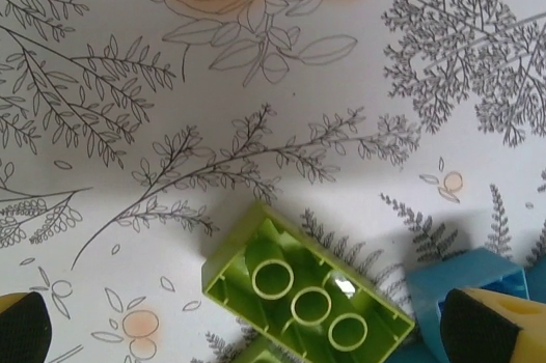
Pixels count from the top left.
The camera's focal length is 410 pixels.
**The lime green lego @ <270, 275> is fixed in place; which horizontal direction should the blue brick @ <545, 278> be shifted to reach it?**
left

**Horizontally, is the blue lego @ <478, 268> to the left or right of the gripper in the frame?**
right

